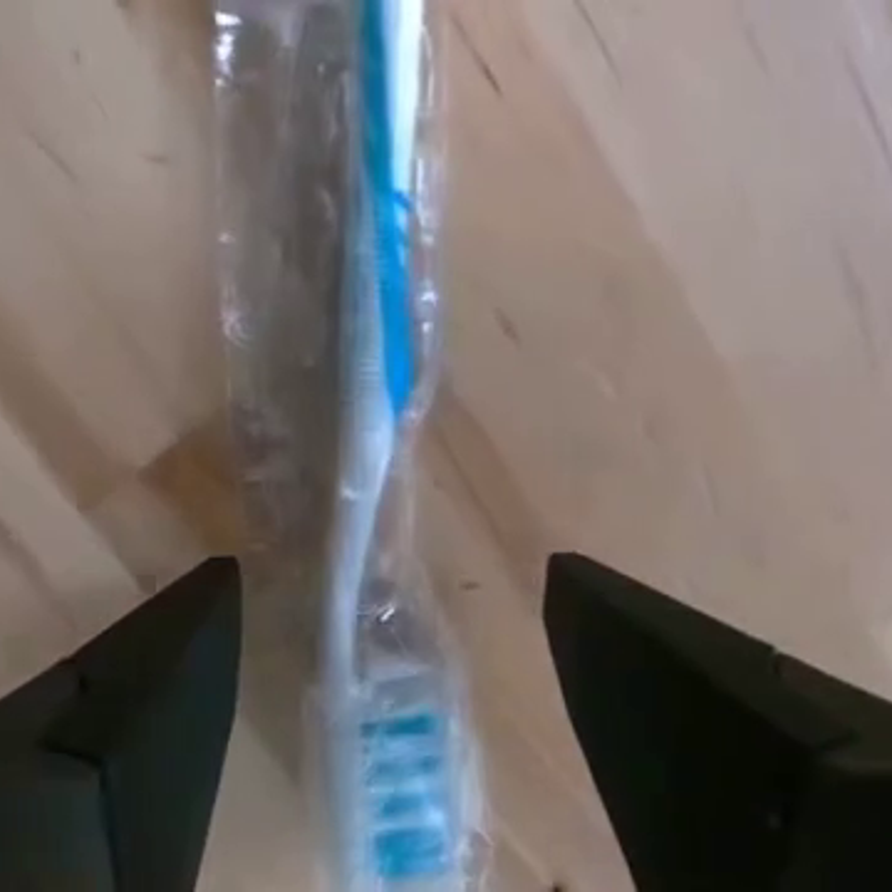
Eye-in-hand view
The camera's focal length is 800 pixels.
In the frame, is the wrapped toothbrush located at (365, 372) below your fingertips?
no
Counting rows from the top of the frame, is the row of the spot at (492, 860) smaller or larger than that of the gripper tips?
larger
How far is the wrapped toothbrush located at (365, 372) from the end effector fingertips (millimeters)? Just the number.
29
